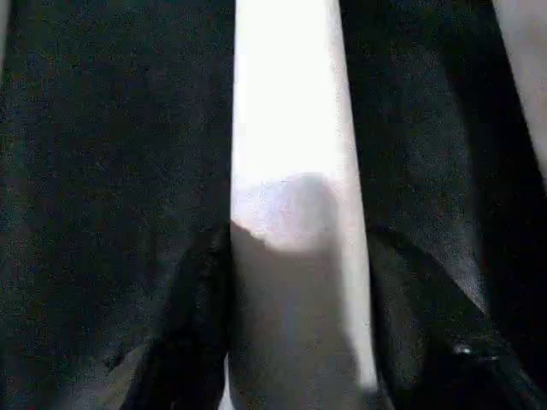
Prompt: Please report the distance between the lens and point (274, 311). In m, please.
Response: 0.082 m.

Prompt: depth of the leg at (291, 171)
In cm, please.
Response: 8.9 cm.

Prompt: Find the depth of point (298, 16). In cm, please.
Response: 10.4 cm.

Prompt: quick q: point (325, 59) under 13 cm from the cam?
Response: Yes.

